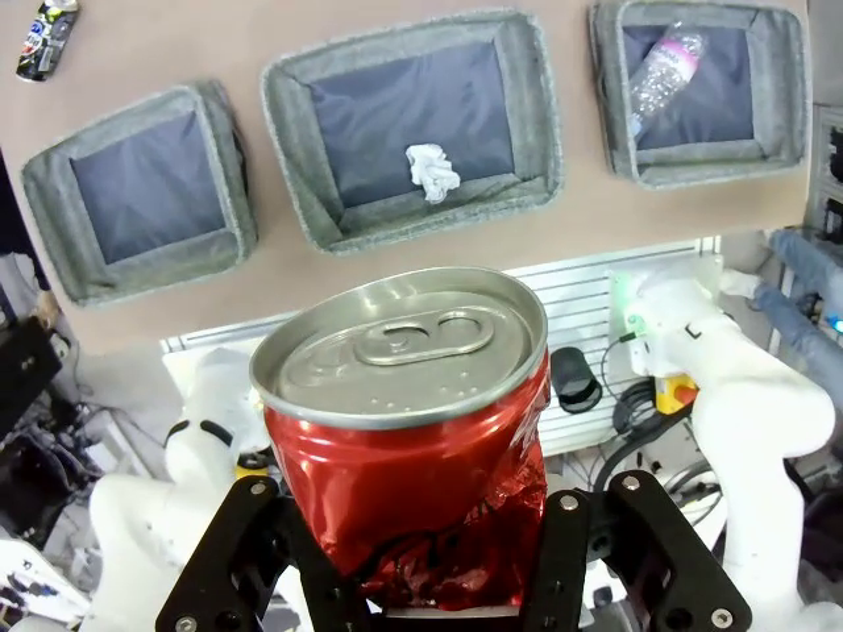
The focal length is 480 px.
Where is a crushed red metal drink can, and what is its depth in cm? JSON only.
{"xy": [385, 464], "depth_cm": 9.0}
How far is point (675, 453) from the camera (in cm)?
107.6
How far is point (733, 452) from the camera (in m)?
0.477
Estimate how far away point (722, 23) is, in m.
0.440
